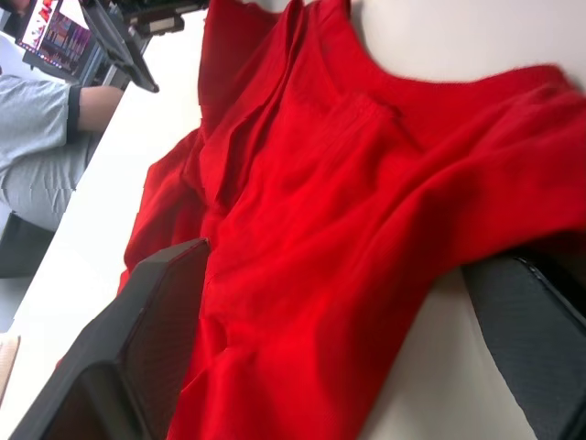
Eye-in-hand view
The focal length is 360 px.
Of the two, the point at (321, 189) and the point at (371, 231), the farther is the point at (321, 189).
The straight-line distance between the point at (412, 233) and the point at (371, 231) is 1.9 cm.
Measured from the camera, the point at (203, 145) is 23.2 cm away.
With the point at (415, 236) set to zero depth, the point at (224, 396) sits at 4.7 cm.
